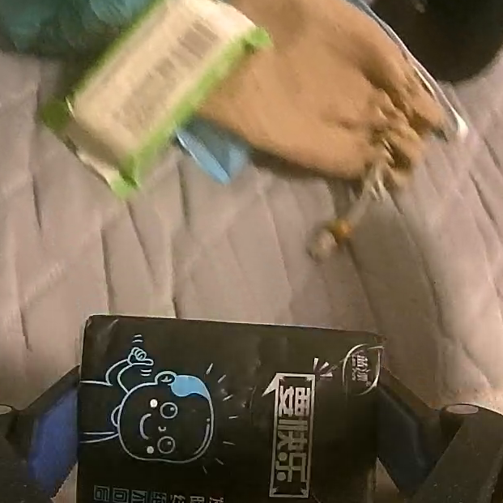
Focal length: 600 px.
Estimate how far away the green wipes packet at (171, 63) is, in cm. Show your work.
Real size ≈ 10.8 cm
Endpoints: (81, 159), (228, 5)
Size in the image = sqrt((228 - 81)^2 + (159 - 5)^2) = 213 px
Distance from the camera = focal length * real size / size in the image = 600 * 10.8 / 213 = 30.4 cm
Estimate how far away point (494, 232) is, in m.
0.339
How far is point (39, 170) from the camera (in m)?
0.278
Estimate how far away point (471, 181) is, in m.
0.359
